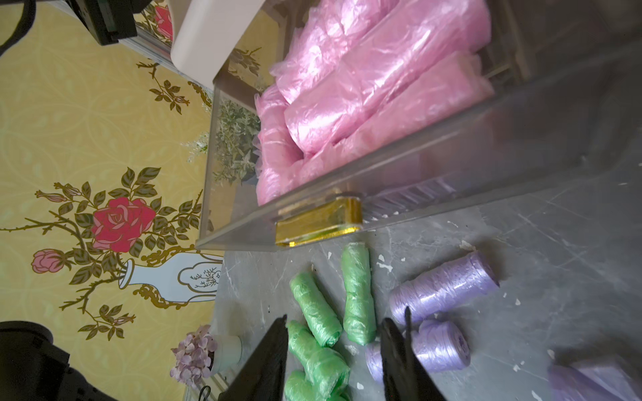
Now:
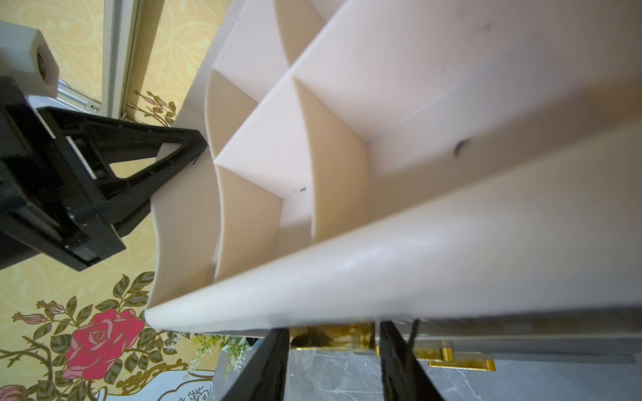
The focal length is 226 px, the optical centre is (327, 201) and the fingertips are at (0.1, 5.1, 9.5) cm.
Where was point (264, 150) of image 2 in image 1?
out of view
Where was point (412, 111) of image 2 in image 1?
out of view
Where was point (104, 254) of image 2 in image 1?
[121, 25]
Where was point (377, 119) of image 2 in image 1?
out of view
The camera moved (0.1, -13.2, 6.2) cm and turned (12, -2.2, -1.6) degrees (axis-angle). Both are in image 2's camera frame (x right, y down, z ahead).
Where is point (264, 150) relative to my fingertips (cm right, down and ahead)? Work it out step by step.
Match in image 1: out of view, so can't triangulate
Depth by eye ≈ 9.6 cm
Right of the camera ≈ -2.7 cm
Down from the camera ≈ -2.0 cm
From the fingertips = (right, down, depth) - fingertips = (-2.7, -2.0, 9.6) - (0.1, 5.1, 9.5) = (-2.8, -7.1, 0.1) cm
Is that point where the fingertips would close? no
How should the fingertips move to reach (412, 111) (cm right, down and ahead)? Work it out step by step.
Match in image 1: out of view, so can't triangulate
Depth by eye ≈ 7.6 cm
Right of the camera ≈ 2.8 cm
Down from the camera ≈ -2.8 cm
From the fingertips = (right, down, depth) - fingertips = (2.8, -2.8, 7.6) - (0.1, 5.1, 9.5) = (2.7, -7.9, -1.9) cm
Is that point where the fingertips would close? no
